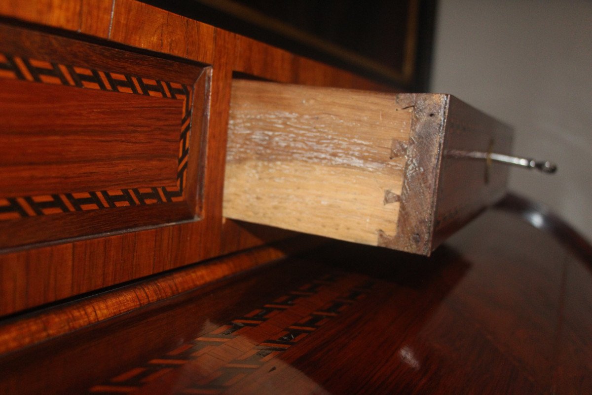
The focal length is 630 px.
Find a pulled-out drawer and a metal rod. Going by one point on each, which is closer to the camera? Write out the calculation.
Pulled-out drawer: pixel (360, 162), depth ≈ 26.9 cm
Metal rod: pixel (506, 159), depth ≈ 35.9 cm
Depths: 26.9 < 35.9
Closer to the camera: pulled-out drawer
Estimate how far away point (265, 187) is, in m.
0.29
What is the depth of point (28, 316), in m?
0.23
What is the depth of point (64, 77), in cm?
23.1
